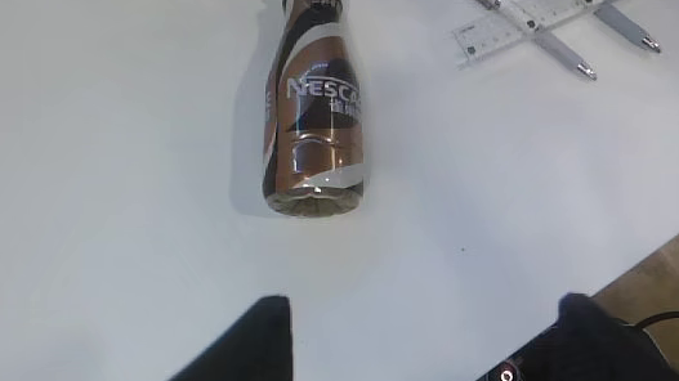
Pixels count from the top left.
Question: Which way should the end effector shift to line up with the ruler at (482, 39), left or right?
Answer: Right

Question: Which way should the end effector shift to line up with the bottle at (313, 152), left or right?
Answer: Left

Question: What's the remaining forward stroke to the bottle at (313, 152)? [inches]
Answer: 8.9 in

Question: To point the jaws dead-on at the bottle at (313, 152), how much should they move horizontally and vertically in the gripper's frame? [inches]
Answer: Left 2.3 in, then down 1.6 in

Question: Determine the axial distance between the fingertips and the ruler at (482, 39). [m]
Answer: 0.342 m

